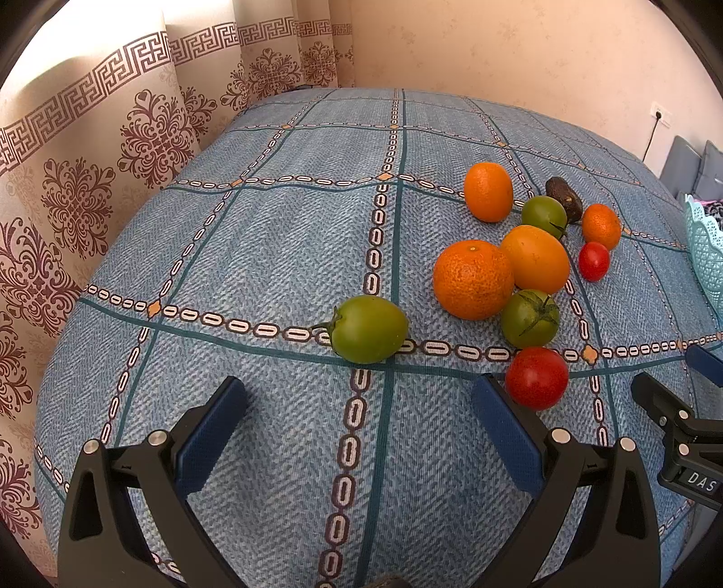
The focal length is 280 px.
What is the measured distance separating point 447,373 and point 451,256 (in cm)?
5.1

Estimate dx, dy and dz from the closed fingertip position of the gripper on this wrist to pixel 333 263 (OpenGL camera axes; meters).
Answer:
(-0.013, 0.054, -0.018)

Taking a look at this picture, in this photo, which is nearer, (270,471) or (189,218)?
(270,471)

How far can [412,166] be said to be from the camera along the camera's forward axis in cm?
20.7

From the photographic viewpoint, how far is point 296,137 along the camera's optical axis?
259 mm

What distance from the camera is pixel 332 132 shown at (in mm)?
258

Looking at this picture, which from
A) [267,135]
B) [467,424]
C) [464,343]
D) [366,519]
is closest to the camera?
[366,519]

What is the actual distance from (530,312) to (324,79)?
0.817 metres

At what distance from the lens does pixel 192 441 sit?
64 millimetres

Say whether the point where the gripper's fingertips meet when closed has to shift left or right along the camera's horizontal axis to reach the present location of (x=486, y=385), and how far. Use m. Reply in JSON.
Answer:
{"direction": "right", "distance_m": 0.049}

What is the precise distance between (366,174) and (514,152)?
18.8cm

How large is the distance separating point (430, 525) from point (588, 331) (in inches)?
5.30

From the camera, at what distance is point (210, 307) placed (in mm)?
135

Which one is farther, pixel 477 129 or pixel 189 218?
pixel 477 129

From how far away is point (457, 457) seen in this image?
0.092 meters

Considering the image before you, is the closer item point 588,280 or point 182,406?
point 182,406

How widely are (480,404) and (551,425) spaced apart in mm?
46

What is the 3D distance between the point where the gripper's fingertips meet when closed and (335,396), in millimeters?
24

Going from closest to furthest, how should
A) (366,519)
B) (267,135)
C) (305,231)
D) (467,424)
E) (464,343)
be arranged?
(366,519)
(467,424)
(464,343)
(305,231)
(267,135)

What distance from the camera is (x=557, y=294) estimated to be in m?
0.138

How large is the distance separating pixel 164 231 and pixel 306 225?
0.119m

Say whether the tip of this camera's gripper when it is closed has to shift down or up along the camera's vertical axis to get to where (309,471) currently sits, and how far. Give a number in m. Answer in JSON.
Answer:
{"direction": "down", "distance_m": 0.031}

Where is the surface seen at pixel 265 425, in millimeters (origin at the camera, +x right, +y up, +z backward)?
(-38, -52, -101)

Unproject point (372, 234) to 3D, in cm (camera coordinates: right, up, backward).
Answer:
(0.8, 3.8, -16.1)

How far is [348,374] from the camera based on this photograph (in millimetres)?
115

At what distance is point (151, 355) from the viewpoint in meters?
0.118

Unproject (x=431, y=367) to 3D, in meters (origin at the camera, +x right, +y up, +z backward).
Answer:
(0.032, -0.030, -0.115)
